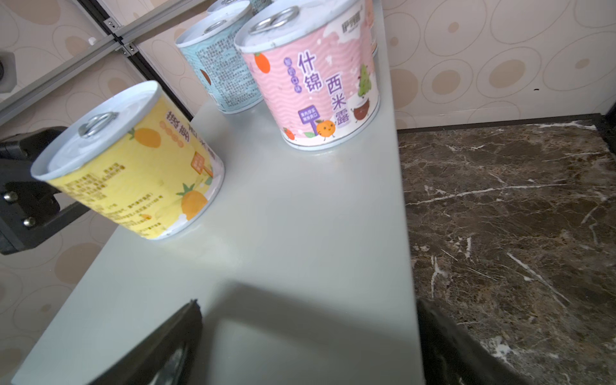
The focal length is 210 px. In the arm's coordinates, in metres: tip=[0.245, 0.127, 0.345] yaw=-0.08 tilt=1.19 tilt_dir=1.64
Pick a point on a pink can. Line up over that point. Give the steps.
Pink can: at (304, 44)
Spot straight below the gripper: (305, 314)
Offset right in the picture ≈ 0.025 m
Offset up in the picture ≈ 0.092 m
Picture right, in the arm's axes = (cos(yaw), sin(yaw)) = (cos(-0.08), sin(-0.08)) = (0.997, -0.080)
Picture up, in the arm's axes = (-sin(yaw), cos(yaw)) = (0.080, 0.997)
Move = offset right * picture right + offset up * picture up = 0.025 * (0.997, -0.080) + 0.092 * (0.080, 0.997) = (0.032, 0.090) m
New position = tip + move = (0.245, 0.127) + (0.032, 0.090) = (0.277, 0.217) m
Length of the move = sqrt(0.032^2 + 0.090^2) = 0.096 m
Already lined up (within 0.02 m)? 0.096 >= 0.02, so no
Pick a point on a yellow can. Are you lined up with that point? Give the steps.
Yellow can: at (131, 162)
Spot straight below the gripper: (305, 314)
Offset right in the picture ≈ -0.072 m
Offset up in the picture ≈ 0.059 m
Picture right, in the arm's axes = (cos(yaw), sin(yaw)) = (cos(-0.08), sin(-0.08)) = (0.997, -0.080)
Picture up, in the arm's axes = (-sin(yaw), cos(yaw)) = (0.080, 0.997)
Move = offset right * picture right + offset up * picture up = -0.072 * (0.997, -0.080) + 0.059 * (0.080, 0.997) = (-0.067, 0.065) m
New position = tip + move = (0.245, 0.127) + (-0.067, 0.065) = (0.178, 0.192) m
Length of the move = sqrt((-0.067)^2 + 0.065^2) = 0.093 m
Lined up (within 0.02 m)? 0.093 >= 0.02, so no
